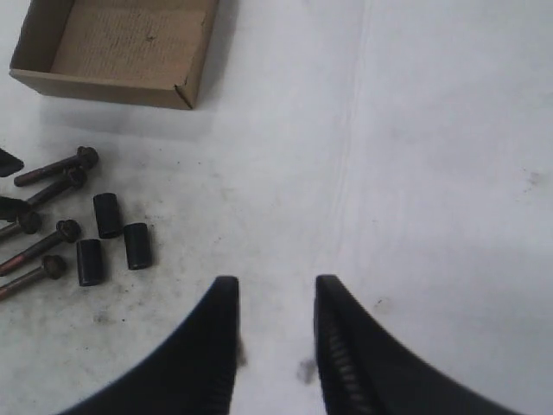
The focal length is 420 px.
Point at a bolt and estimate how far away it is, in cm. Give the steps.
Location: (87, 157)
Edges: (26, 173), (98, 155)
Apparent span = sqrt((98 - 26)^2 + (173 - 155)^2) = 74 px
Real span: about 6.5 cm
Distance from the camera = focal length * real span / apparent span = 420 * 6.5 / 74 = 36.9 cm
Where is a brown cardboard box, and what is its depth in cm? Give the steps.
Location: (114, 51)
Edges: (21, 36), (205, 55)
Apparent span = sqrt((205 - 21)^2 + (55 - 36)^2) = 185 px
Real span: about 16.3 cm
Distance from the camera = focal length * real span / apparent span = 420 * 16.3 / 185 = 37.0 cm
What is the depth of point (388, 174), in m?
0.337
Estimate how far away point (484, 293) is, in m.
0.303
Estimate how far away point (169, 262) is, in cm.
33.8
